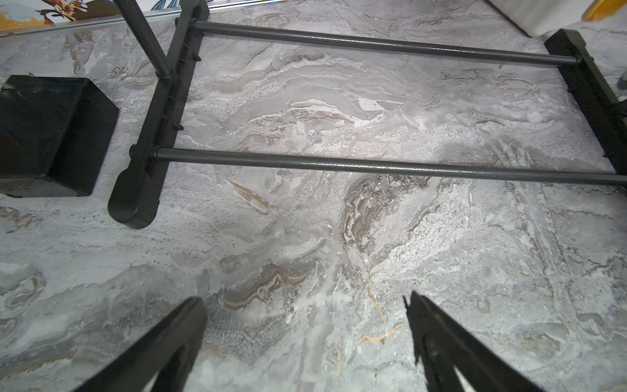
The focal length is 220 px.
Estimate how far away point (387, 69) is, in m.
0.314
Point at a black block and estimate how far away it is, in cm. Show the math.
Position in the image: (51, 136)
Endpoints: (59, 77), (59, 196)
Apparent span = 196 - 77 = 119 px
Real span ≈ 10.5 cm
Distance = focal length * real span / apparent span = 220 * 10.5 / 119 = 19.4 cm
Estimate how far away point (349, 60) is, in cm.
31.5
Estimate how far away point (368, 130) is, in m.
0.271
